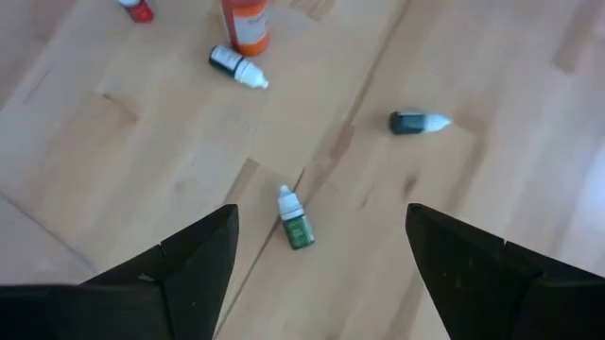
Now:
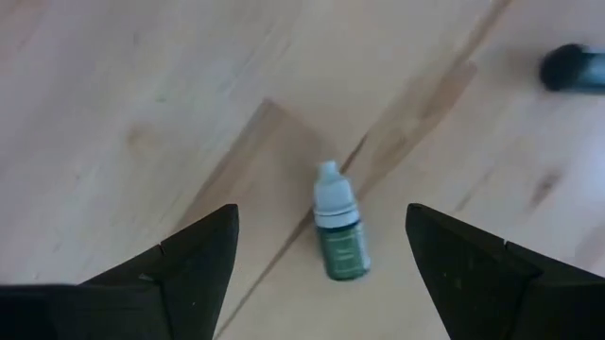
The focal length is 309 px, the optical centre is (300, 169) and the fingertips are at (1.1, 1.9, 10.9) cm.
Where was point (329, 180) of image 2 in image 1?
[284, 194]
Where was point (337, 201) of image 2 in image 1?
[290, 204]
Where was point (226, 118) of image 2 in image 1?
[227, 171]
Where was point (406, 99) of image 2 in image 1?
[321, 149]
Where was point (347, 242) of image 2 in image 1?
[298, 225]
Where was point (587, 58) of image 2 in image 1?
[400, 117]
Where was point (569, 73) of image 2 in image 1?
[397, 125]
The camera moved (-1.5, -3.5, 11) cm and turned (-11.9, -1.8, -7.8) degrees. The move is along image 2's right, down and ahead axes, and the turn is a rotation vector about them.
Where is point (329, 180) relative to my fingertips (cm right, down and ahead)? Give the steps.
Match in image 1: (284, 194)
Lens distortion: small
Without the rotation = (284, 194) rotated by (11.9, 1.8, 7.8) degrees = (295, 128)
Shift in y = 128 - 180 = -52 px
Pixels from centre = 128 - 169 = -41 px
Depth = (focal length × move down - pixels from centre × move ahead) / shift = (309 × (-3.5) - (-41) × 11) / (-52) = (-1081.5 - (-451)) / (-52) = -630.5 / (-52) = 12.1 cm
Right of the camera = (x - centre x) × depth / focal length = (329 - 300) × 12.1 / 309 = 1.1 cm
Down from the camera = (y - centre y) × depth / focal length = (180 - 169) × 12.1 / 309 = 0.4 cm
Offset = (right, down, depth) - fingertips = (1.1, 0.4, 12.1) - (1.1, 1.9, 10.9) = (0.0, -1.5, 1.2) cm
Would closing now pinch that exact spot? no
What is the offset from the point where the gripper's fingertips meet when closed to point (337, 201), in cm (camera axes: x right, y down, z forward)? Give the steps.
Match in image 1: (290, 204)
Lens distortion: small
Without the rotation = (290, 204) rotated by (11.9, 1.8, 7.8) degrees = (299, 139)
Shift in y = 139 - 201 = -62 px
Pixels from centre = 139 - 169 = -30 px
Depth = (focal length × move down - pixels from centre × move ahead) / shift = (309 × (-3.5) - (-30) × 11) / (-62) = (-1081.5 - (-330)) / (-62) = -751.5 / (-62) = 12.1 cm
Right of the camera = (x - centre x) × depth / focal length = (337 - 300) × 12.1 / 309 = 1.4 cm
Down from the camera = (y - centre y) × depth / focal length = (201 - 169) × 12.1 / 309 = 1.3 cm
Offset = (right, down, depth) - fingertips = (1.4, 1.3, 12.1) - (1.1, 1.9, 10.9) = (0.3, -0.6, 1.2) cm
Would closing now pinch that exact spot? maybe
